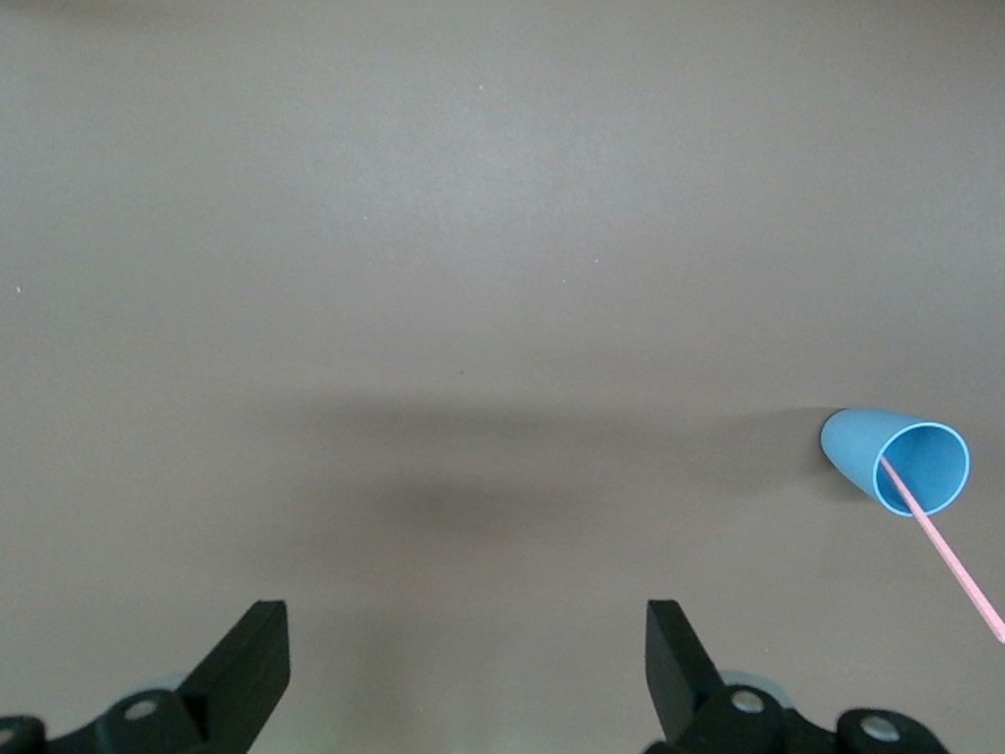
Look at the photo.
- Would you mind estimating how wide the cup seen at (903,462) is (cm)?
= 7.5
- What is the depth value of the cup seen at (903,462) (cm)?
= 53.4
